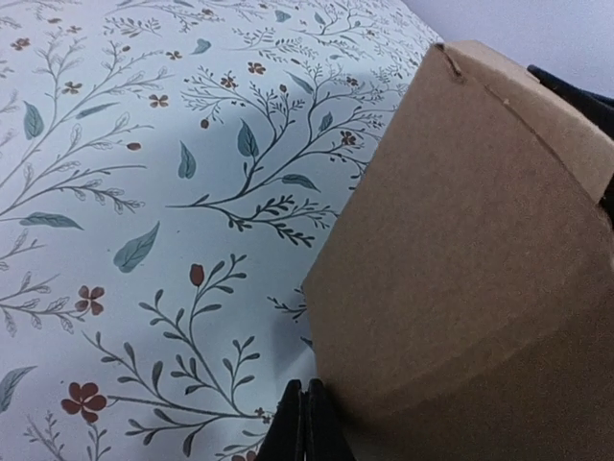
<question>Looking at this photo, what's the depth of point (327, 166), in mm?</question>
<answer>Roughly 230 millimetres from the viewpoint.</answer>
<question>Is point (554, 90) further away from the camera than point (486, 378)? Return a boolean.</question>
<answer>true</answer>
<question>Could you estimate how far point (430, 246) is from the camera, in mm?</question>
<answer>Point (430, 246) sits about 66 millimetres away.</answer>
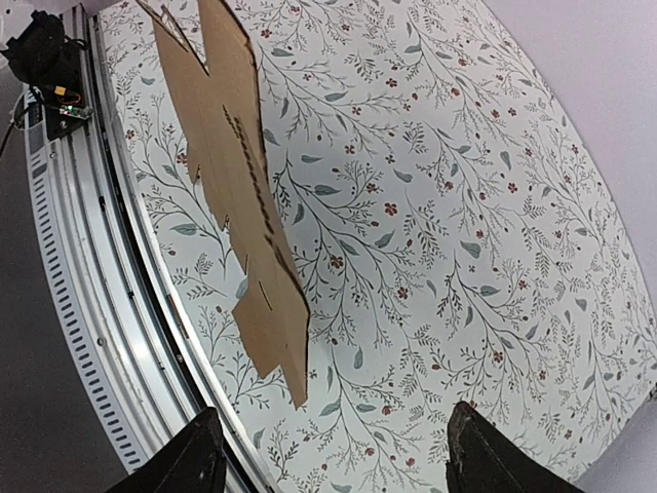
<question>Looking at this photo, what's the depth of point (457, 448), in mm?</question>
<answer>Roughly 81 millimetres from the viewpoint.</answer>
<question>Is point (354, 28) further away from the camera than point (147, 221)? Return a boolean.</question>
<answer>true</answer>
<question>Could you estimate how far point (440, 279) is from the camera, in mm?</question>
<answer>Point (440, 279) sits about 423 millimetres away.</answer>
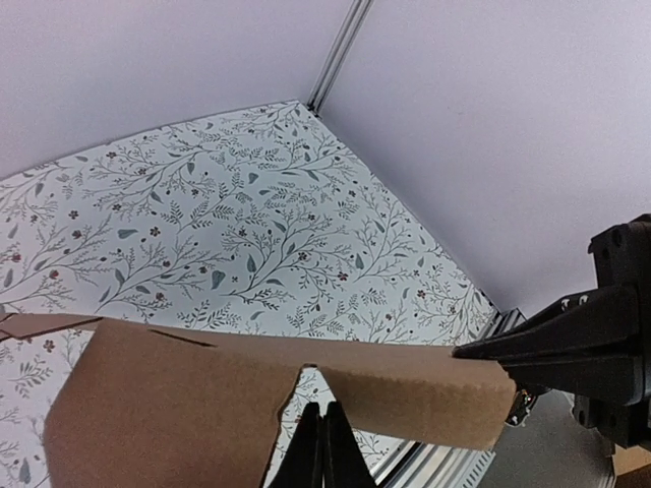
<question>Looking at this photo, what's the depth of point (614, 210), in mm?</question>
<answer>Roughly 487 millimetres from the viewpoint.</answer>
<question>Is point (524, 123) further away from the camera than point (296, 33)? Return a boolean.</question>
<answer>false</answer>
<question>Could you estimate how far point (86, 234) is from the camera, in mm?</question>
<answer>Point (86, 234) sits about 443 millimetres away.</answer>
